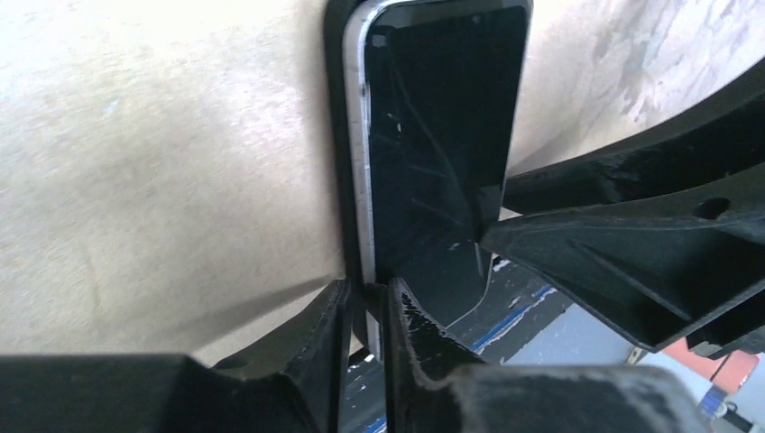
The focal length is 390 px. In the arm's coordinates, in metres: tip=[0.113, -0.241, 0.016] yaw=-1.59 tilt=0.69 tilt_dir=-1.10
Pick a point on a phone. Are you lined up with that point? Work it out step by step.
Phone: pixel (431, 51)
Going straight down, the gripper lands at: (368, 285)
Error right in the image ≈ 0.021 m
Error up in the image ≈ 0.082 m
Image right, in the arm's axes = (cos(yaw), sin(yaw)) = (cos(-1.59), sin(-1.59)) = (-0.019, -1.000)
Image up, in the arm's axes = (-sin(yaw), cos(yaw)) = (1.000, -0.019)
Move = error right · image right + error up · image up = 0.021 · (-0.019, -1.000) + 0.082 · (1.000, -0.019) = (0.082, -0.023) m
New position = tip + move = (0.113, -0.241) + (0.082, -0.023) = (0.195, -0.264) m
Length of the move = √(0.082² + (-0.023)²) = 0.085 m
Lined up (within 0.02 m)? 0.085 ≥ 0.02, so no
